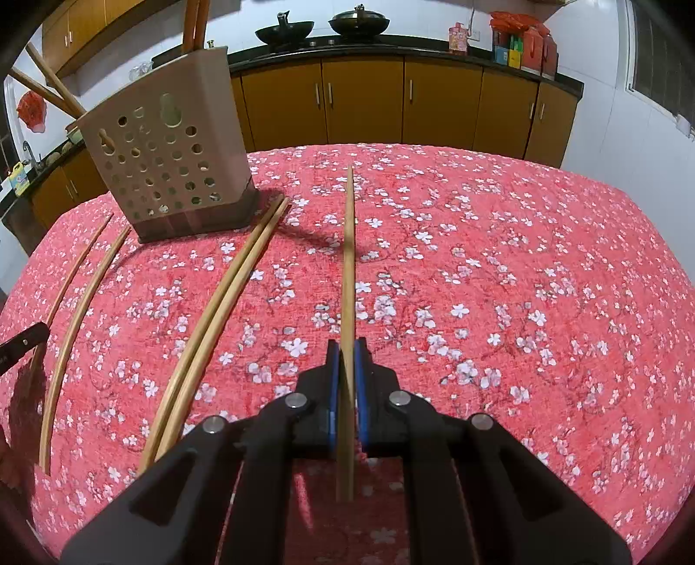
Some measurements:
(1) Quick one: depth of point (404,116)? Tell me briefly.
Solution: The estimated depth of point (404,116) from the camera is 43.8 inches.
(2) From this vantage point, how far off is point (489,392)? Tell me briefly.
Solution: Relative to the camera, point (489,392) sits at a depth of 4.4 inches.
(3) What depth does the camera see point (385,353) at? Tell me briefly.
Solution: The distance between the lens and point (385,353) is 5.1 inches.
(4) How far apart, point to point, are point (385,400) and point (264,194)? Tell me briefly.
Solution: The distance from point (385,400) to point (264,194) is 8.6 inches.
(5) Point (316,241) or point (504,333): which one is farther away from the camera? Tell me briefly.
Solution: Between point (316,241) and point (504,333), the one lying at greater depth is point (316,241).
(6) Distance of point (385,400) from the lens? Tell me briefly.
Solution: The camera is separated from point (385,400) by 3.0 inches.
(7) For this image, determine the depth of point (264,194). Tell me briefly.
Solution: In this image, the depth of point (264,194) is roughly 9.2 inches.
(8) Point (504,333) is how far from point (489,392)? Tell me briefly.
Solution: Measured point to point, point (489,392) and point (504,333) are 1.5 inches apart.
